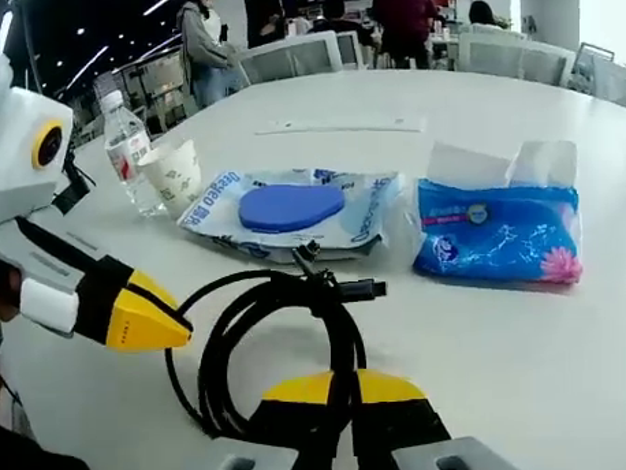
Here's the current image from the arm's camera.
the white paper cup at x=175, y=174 depth estimate: 301 mm
point x=178, y=381 depth from viewpoint: 167 mm
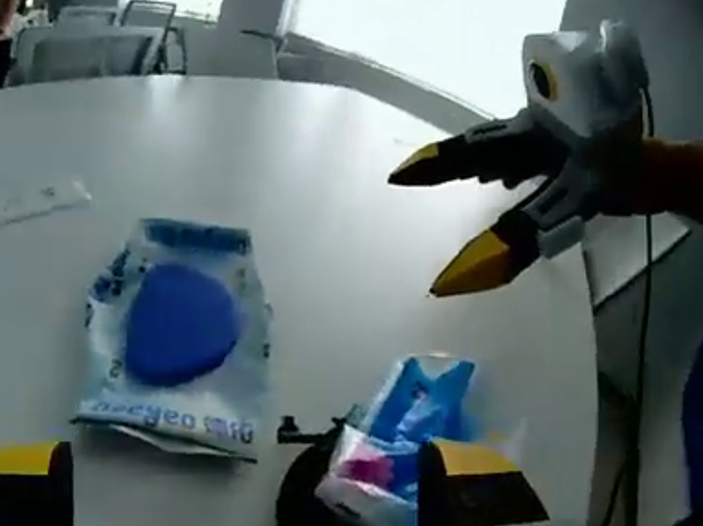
the tissue pack at x=402, y=429 depth estimate: 210 mm
point x=551, y=512 depth from viewpoint: 239 mm
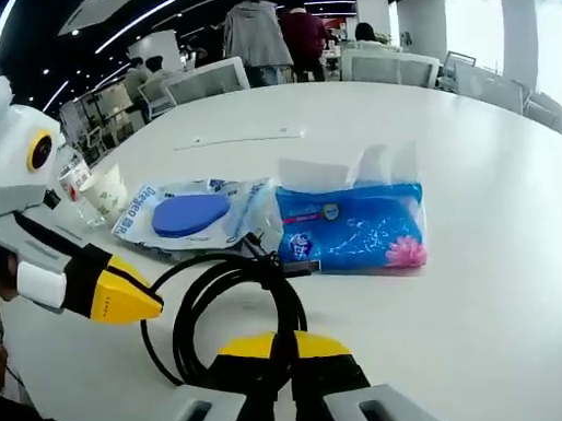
point x=149, y=211 depth estimate: 300 mm
point x=200, y=330 depth from viewpoint: 168 mm
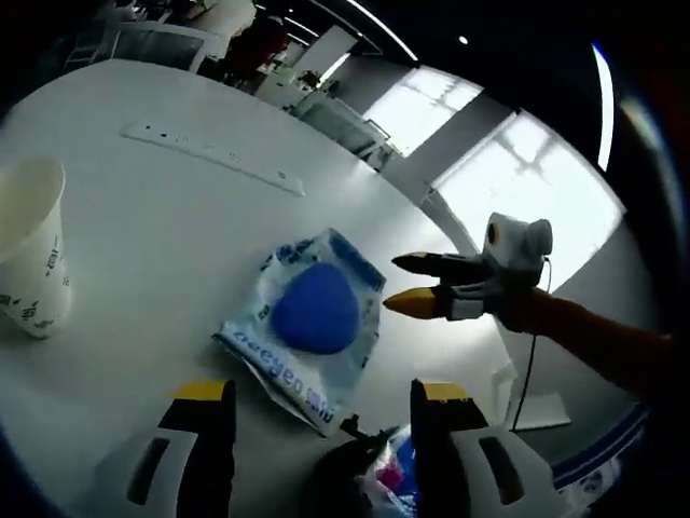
point x=387, y=193 depth estimate: 734 mm
the white power strip at x=210, y=157 depth from viewpoint: 248 mm
